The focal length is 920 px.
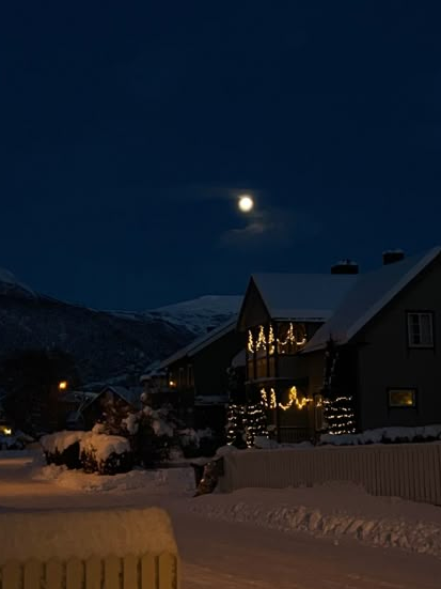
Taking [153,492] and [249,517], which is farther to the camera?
[153,492]

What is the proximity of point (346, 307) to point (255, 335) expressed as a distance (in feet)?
21.7

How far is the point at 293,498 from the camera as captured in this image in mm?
20713

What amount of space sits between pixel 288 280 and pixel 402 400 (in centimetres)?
1127

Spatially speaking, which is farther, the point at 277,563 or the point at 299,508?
the point at 299,508

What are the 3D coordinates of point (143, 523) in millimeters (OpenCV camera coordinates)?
(-462, 1374, 5509)

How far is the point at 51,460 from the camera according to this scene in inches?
1639

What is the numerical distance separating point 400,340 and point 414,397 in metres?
2.35

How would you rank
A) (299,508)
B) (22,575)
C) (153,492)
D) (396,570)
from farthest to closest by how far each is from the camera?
1. (153,492)
2. (299,508)
3. (396,570)
4. (22,575)

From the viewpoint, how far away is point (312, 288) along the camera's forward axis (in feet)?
150

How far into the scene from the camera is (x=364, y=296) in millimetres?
40531

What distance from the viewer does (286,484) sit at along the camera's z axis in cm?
2393

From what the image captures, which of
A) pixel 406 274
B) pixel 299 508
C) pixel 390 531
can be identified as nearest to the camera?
pixel 390 531

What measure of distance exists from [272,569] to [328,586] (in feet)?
5.38

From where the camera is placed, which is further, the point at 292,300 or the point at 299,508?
the point at 292,300

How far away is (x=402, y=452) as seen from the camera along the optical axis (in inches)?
762

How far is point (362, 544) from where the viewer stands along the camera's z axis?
15252 millimetres

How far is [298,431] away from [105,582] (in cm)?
3766

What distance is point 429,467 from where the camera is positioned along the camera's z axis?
60.7 feet

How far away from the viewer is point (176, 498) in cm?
2653

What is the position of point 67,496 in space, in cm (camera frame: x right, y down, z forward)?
(-482, 638, 2898)

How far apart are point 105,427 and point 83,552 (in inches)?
1333

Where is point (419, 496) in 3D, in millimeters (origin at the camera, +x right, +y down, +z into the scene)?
(4072, 4138, 18767)
